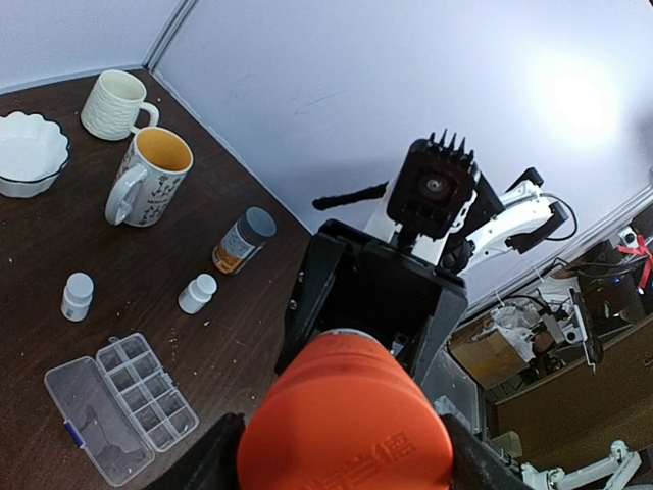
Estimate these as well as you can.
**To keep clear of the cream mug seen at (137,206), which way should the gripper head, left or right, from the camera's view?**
right

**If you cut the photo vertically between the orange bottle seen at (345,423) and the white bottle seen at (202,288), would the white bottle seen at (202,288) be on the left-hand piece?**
yes

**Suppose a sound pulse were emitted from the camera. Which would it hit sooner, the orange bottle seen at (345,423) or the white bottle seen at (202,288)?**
the orange bottle

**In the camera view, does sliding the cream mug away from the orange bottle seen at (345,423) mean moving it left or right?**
left

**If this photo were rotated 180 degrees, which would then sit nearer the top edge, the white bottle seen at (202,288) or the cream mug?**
the white bottle

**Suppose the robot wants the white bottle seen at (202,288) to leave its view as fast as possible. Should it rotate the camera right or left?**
right

